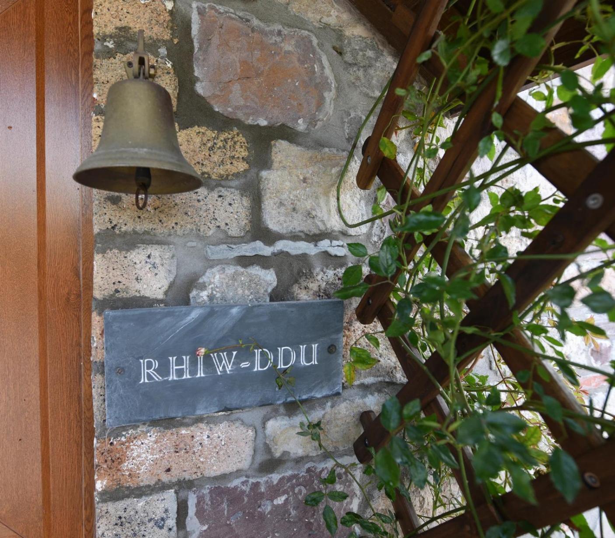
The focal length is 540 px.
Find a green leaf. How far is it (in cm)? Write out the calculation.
Position in the image: (564, 474)
Edge pixels: (556, 447), (571, 503)
Span in the image = √((571 - 556)² + (503 - 447)²) = 58 px
Physical span ≈ 4.9 cm
Depth = focal length × physical span / span in the image = 540 × 4.9 / 58 = 45.6 cm
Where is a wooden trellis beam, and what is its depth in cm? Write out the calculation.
Position in the image: (516, 339)
Edge pixels: (378, 171), (585, 449)
Span in the image = √((585 - 378)² + (449 - 171)²) = 347 px
Physical span ≈ 37.2 cm
Depth = focal length × physical span / span in the image = 540 × 37.2 / 347 = 57.9 cm
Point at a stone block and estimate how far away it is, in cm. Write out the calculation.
Position in the image: (172, 454)
Edge pixels: (95, 466), (253, 442)
Span in the image = √((253 - 95)² + (466 - 442)²) = 160 px
Physical span ≈ 21.1 cm
Depth = focal length × physical span / span in the image = 540 × 21.1 / 160 = 71.2 cm
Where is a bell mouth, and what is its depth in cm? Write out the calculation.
Position in the image: (129, 182)
Edge pixels: (72, 177), (201, 183)
Span in the image = √((201 - 72)² + (183 - 177)²) = 129 px
Physical span ≈ 16.0 cm
Depth = focal length × physical span / span in the image = 540 × 16.0 / 129 = 67.0 cm
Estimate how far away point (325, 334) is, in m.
0.80
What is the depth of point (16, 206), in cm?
72.9
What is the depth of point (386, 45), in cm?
87.1
